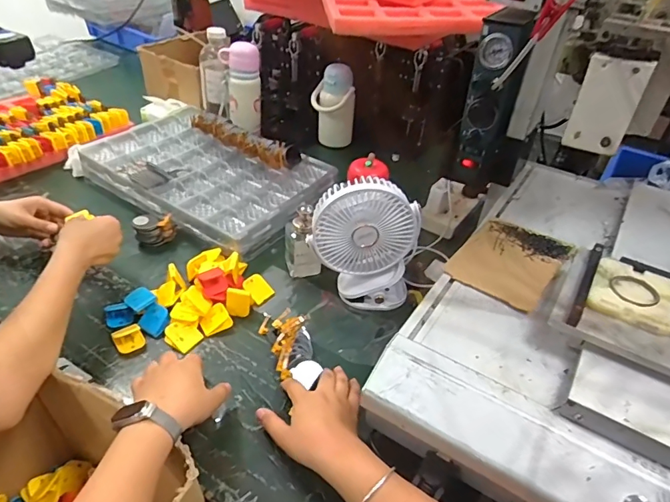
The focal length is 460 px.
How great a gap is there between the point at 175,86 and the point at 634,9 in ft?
3.345

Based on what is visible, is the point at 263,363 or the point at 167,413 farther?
the point at 263,363

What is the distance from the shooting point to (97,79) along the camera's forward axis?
1451mm

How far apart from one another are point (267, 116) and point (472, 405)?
102.0 cm

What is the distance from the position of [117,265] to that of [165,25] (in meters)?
1.055

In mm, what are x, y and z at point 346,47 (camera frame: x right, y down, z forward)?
(27, -494, 1141)

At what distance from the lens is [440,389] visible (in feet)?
1.430

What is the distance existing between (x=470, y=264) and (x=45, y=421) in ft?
1.997

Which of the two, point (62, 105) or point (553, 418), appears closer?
point (553, 418)

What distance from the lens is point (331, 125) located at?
1.120m

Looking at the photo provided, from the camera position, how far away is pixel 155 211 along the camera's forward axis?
2.831ft

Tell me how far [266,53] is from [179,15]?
0.395 m

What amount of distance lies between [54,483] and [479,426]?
556 mm

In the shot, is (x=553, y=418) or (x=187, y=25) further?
(x=187, y=25)

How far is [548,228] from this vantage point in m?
0.665

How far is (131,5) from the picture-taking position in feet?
5.254

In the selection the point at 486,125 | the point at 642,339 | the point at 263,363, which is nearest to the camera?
the point at 642,339

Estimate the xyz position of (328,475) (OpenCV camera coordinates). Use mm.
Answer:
(-6, 224, 448)

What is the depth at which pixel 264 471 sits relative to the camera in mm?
497

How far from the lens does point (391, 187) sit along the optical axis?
24.92 inches

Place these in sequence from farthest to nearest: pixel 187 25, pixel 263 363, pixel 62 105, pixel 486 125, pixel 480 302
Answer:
pixel 187 25
pixel 62 105
pixel 486 125
pixel 263 363
pixel 480 302

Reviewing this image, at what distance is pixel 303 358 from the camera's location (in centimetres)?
60.3

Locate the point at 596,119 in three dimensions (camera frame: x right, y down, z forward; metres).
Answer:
(0.261, -0.131, 0.464)
